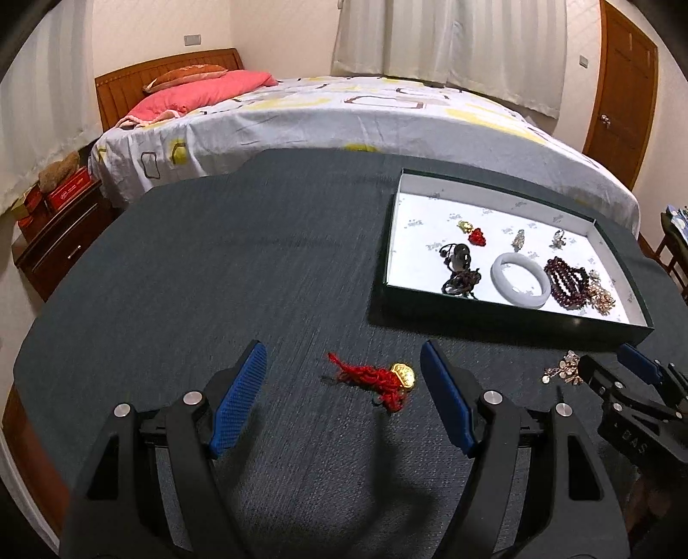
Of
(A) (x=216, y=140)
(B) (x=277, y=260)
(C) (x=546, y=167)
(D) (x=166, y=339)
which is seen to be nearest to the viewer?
(D) (x=166, y=339)

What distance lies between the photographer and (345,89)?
0.855 meters

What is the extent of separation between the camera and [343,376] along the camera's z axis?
6.68 inches

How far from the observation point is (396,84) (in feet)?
3.890

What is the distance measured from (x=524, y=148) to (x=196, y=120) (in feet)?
2.859

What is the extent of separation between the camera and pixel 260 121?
1.829ft

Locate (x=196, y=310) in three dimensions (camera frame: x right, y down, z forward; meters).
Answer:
(-0.130, 0.028, 0.207)

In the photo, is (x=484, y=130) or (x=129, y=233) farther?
(x=484, y=130)

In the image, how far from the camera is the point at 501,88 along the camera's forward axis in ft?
3.965

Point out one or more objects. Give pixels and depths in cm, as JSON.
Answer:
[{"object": "red charm", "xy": [379, 379], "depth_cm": 15.9}]

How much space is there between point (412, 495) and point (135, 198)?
1.166 meters

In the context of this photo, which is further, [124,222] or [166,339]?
[124,222]

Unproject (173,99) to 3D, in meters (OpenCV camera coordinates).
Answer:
(-0.729, -0.759, 0.762)

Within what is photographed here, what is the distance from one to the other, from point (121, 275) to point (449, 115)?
688 mm

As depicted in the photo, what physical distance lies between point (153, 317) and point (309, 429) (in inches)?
6.96

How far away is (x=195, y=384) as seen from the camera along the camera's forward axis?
16.0 centimetres

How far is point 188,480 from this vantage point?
0.041m

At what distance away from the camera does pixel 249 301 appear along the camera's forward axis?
0.215 metres
